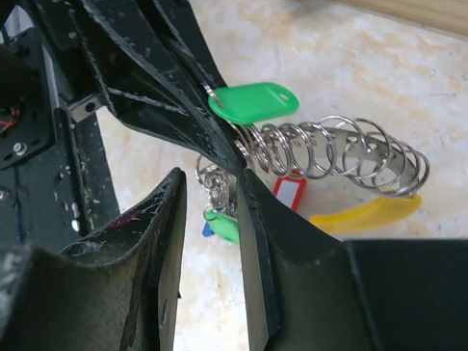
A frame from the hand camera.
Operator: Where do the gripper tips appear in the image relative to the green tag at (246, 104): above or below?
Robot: Below
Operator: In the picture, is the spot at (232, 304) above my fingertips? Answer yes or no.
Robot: No
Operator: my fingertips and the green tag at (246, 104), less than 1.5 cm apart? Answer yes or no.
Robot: No
